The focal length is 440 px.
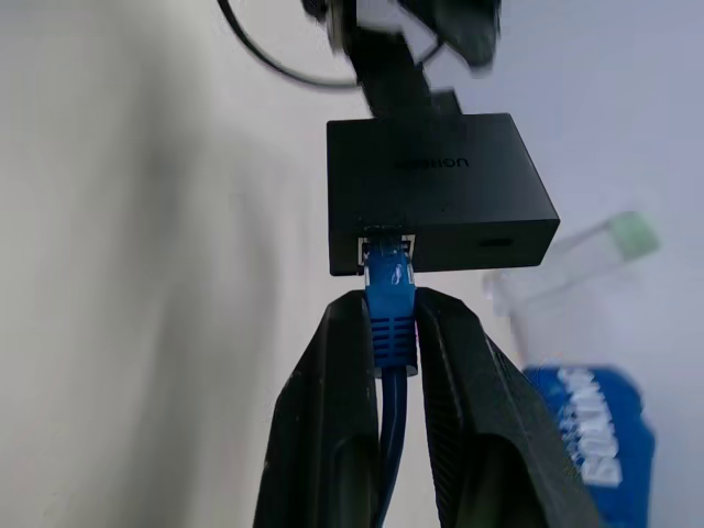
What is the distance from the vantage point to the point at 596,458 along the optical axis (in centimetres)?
51.9

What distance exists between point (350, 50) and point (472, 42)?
0.07 meters

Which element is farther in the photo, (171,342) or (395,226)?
(171,342)

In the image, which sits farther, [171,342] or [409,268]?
[171,342]

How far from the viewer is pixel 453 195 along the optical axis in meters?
0.11

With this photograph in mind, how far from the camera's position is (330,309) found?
87mm

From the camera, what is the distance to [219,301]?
0.750 ft

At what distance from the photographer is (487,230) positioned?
10.8cm

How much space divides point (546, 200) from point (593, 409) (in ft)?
1.77

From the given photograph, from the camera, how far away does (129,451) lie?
161 millimetres

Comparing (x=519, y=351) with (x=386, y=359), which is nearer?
(x=386, y=359)

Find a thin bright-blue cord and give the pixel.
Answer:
(392, 314)

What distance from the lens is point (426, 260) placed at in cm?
11.5

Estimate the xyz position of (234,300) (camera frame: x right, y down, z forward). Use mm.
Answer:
(-61, 20, 238)

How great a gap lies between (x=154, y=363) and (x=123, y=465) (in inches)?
1.62

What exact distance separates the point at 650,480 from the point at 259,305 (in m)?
0.53

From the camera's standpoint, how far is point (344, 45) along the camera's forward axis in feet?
0.61

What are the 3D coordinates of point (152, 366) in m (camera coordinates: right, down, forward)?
(-0.082, 0.044, 0.182)
